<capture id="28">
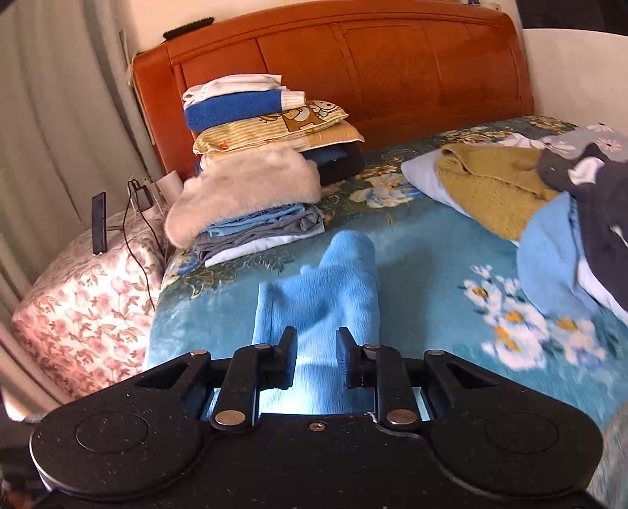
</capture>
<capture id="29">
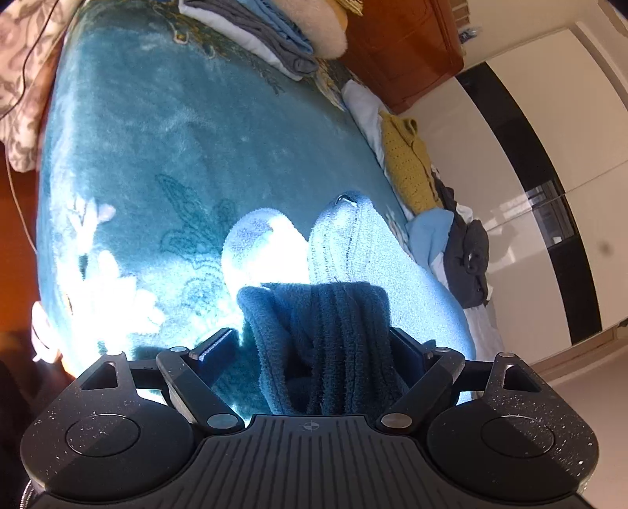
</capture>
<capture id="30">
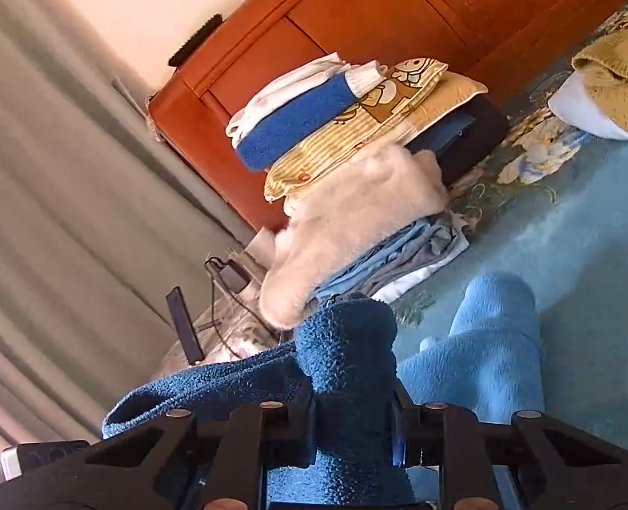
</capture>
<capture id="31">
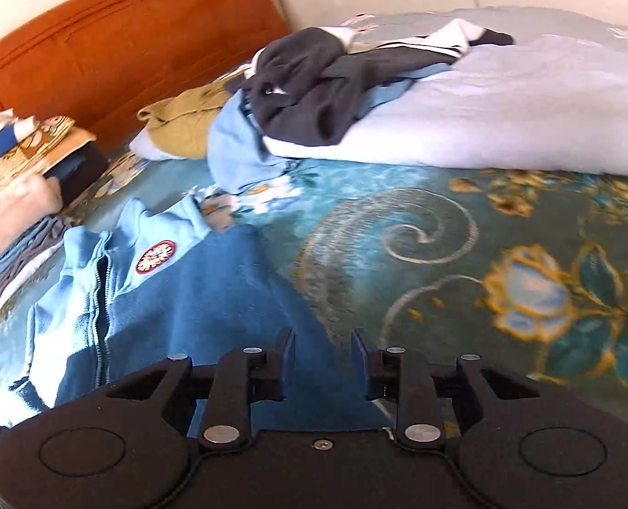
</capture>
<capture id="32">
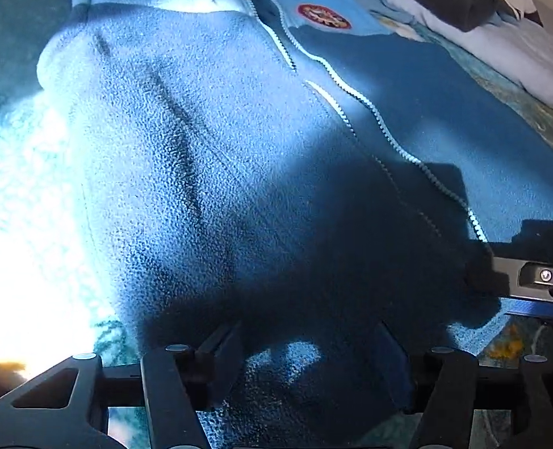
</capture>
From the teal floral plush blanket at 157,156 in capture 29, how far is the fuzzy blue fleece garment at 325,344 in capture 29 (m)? Roughly 0.151 meters
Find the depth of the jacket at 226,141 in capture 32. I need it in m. Roughly 0.217 meters
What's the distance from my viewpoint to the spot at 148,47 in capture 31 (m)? Roughly 0.993 meters
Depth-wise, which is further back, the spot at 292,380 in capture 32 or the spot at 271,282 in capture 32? The spot at 271,282 in capture 32
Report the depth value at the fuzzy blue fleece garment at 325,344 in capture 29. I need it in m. Roughly 0.135 meters
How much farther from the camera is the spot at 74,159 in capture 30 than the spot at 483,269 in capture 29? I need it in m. 0.547 meters
